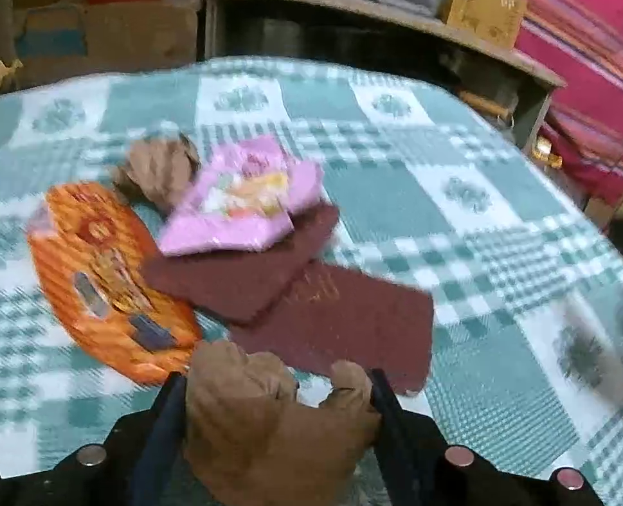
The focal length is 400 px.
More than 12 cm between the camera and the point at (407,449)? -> Nope.
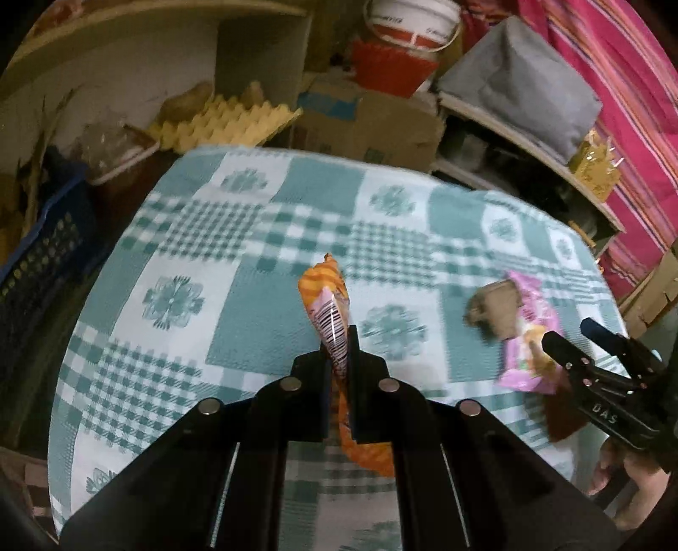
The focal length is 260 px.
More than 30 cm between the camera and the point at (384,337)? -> Nope.
